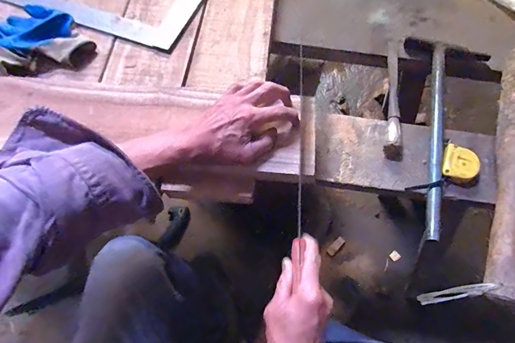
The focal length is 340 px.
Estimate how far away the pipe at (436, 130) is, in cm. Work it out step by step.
Edges: (439, 43), (432, 241)
Physical size: about 33.5 cm
Size in the image = sqrt((439 - 432)^2 + (241 - 43)^2) = 198 px
Distance from the camera = focal length * physical size / size in the image = 340 * 33.5 / 198 = 57.5 cm
